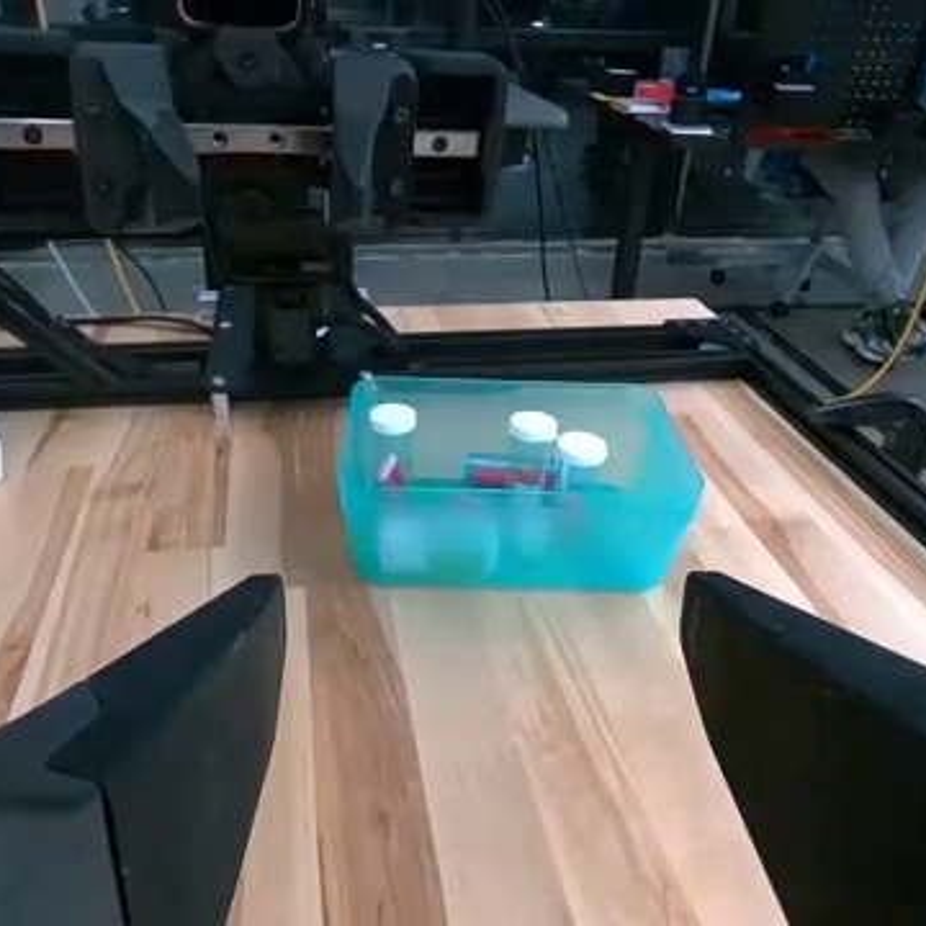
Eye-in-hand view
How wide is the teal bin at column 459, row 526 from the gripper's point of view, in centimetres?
About 17.8 centimetres.
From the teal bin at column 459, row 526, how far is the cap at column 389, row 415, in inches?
That's roughly 3.5 inches.
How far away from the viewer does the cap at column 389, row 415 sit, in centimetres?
Maybe 47.1 centimetres.
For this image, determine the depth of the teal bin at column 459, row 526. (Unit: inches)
I'd say 16.3 inches.
